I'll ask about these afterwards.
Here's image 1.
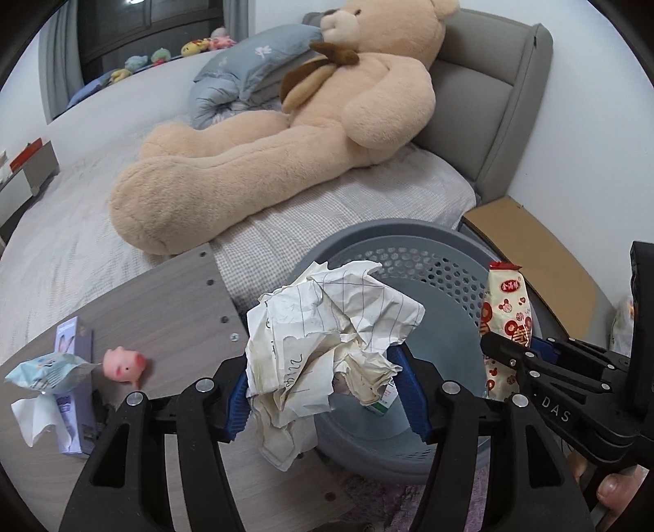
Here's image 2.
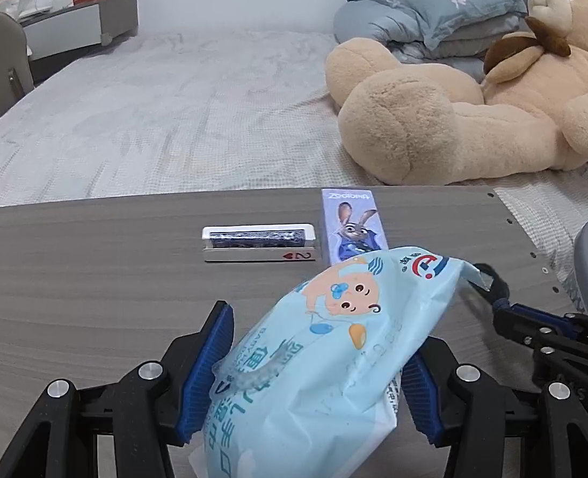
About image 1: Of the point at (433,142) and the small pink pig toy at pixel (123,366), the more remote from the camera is the point at (433,142).
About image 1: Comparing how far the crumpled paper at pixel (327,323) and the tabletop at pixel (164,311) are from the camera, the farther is the tabletop.
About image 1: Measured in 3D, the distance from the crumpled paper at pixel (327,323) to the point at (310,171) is 0.433 m.
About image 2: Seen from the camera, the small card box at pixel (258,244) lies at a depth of 0.252 m.
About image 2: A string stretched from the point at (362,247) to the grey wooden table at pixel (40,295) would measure 0.263 m.
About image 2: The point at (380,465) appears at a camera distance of 0.150 m.
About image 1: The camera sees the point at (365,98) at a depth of 0.405 m.
